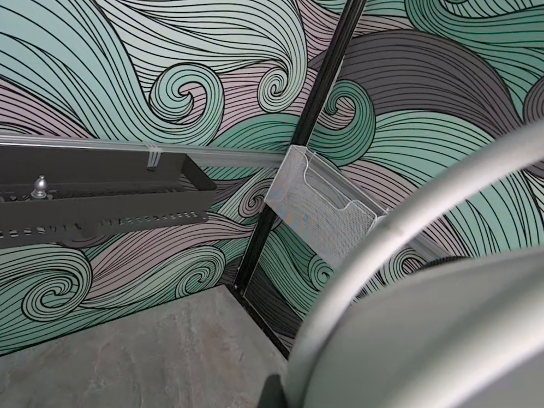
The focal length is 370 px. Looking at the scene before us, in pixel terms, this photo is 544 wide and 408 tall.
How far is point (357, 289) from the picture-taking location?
7.6 centimetres

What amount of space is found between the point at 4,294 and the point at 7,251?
84mm

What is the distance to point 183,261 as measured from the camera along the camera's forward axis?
91.9 cm

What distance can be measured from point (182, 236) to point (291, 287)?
12.55 inches

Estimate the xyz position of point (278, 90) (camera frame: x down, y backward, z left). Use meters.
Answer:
(-0.237, -0.810, -0.016)

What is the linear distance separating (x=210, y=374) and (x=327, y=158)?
0.521 metres

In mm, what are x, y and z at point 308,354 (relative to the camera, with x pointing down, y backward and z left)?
(31, -82, -8)

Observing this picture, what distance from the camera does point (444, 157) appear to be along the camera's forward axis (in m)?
0.701

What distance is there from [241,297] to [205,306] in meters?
0.134

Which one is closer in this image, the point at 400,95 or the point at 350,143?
the point at 400,95

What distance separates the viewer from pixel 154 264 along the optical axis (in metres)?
0.863

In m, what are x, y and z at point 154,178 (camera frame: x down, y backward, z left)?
(-0.044, -0.668, 0.209)

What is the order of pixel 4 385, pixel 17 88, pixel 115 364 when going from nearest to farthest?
pixel 17 88 → pixel 4 385 → pixel 115 364

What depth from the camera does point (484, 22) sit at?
0.633 m

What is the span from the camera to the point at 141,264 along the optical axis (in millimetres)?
832

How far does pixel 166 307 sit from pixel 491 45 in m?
0.867

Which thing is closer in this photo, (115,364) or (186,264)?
(115,364)

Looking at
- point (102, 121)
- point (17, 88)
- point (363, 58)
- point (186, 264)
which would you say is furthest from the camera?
point (186, 264)

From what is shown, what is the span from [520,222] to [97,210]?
67.6 cm

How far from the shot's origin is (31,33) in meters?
0.477

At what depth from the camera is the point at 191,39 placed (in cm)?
61.6

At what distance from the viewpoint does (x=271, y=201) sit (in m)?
0.891
